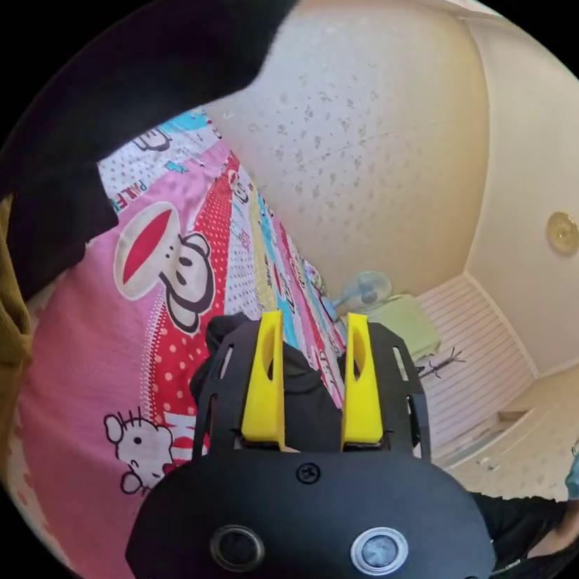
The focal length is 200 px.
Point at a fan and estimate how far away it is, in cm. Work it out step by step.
Position in the image: (367, 289)
Edges: (353, 278), (368, 307)
Apparent size = sqrt((368 - 353)**2 + (307 - 278)**2) = 33 px
Actual size ~ 29.7 cm
Distance = focal length * actual size / apparent size = 200 * 29.7 / 33 = 180.0 cm
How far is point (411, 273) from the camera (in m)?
2.52
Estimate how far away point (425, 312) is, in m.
2.92
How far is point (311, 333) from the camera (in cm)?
86.4
